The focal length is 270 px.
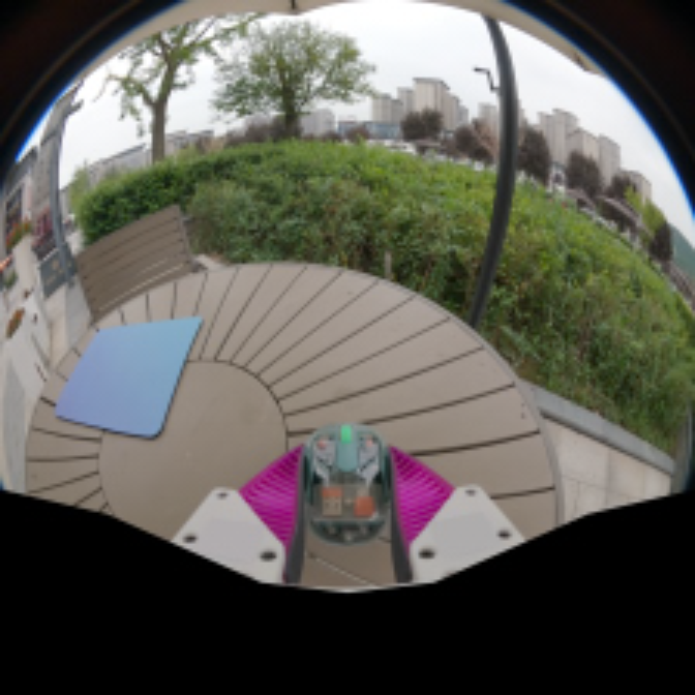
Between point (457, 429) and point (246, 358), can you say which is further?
point (246, 358)

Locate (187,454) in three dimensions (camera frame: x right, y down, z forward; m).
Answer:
(-0.159, 0.107, 0.219)

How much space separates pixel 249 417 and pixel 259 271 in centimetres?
33.4

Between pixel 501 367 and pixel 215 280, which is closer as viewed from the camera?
pixel 501 367

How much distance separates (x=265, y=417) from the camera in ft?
0.855

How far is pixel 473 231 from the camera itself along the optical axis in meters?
1.214

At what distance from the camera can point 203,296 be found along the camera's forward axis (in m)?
0.432

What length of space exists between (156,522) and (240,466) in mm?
112

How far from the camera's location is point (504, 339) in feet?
4.170

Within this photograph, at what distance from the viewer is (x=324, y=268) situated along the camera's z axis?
507 millimetres

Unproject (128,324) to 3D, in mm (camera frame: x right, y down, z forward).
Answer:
(-399, -41, 371)

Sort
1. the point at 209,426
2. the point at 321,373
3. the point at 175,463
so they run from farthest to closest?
the point at 321,373, the point at 209,426, the point at 175,463

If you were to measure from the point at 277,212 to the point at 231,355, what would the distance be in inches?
83.81

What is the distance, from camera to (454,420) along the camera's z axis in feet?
0.852

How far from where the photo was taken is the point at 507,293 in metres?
1.230

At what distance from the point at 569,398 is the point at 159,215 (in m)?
2.205

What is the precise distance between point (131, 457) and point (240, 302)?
0.964ft

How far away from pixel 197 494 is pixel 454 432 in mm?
256

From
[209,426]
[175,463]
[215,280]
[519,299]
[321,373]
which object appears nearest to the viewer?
[175,463]

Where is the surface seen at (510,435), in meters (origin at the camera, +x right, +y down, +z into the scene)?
(0.173, 0.095, 0.240)

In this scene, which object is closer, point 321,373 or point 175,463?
point 175,463

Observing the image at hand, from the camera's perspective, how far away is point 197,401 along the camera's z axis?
0.268 meters

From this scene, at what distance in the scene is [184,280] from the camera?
485 millimetres
